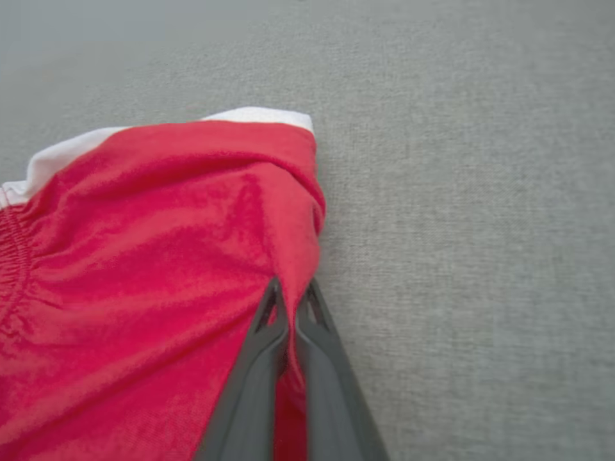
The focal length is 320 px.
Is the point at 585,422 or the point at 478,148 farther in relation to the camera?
the point at 478,148

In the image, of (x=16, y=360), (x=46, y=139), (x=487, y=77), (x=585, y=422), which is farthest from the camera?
(x=46, y=139)

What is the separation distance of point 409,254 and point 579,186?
0.238ft

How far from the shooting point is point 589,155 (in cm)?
13.3

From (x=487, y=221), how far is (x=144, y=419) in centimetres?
15.0

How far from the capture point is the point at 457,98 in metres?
0.160

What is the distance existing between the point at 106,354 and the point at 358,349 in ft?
0.339

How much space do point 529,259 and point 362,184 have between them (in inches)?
2.73

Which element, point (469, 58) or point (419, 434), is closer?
point (419, 434)

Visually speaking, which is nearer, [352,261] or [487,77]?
[352,261]

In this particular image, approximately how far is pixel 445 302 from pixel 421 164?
0.063 meters

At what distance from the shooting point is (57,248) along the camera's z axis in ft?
0.507

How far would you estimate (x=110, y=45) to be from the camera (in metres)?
0.269

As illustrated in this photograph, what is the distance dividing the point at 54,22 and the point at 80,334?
599mm

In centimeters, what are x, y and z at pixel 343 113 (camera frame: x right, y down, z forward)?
(1.9, -6.3, 16.9)

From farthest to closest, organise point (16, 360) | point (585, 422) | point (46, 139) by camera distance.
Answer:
1. point (46, 139)
2. point (16, 360)
3. point (585, 422)

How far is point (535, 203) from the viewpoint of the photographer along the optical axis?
0.415 ft

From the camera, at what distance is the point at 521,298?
4.40 inches

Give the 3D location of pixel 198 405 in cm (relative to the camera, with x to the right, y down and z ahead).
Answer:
(-3.8, 6.1, 10.7)

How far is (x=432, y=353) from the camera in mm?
109

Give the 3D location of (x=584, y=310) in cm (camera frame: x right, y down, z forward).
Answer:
(9.2, 2.7, 10.7)

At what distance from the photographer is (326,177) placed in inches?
5.90

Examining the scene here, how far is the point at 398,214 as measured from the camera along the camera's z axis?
0.441 feet
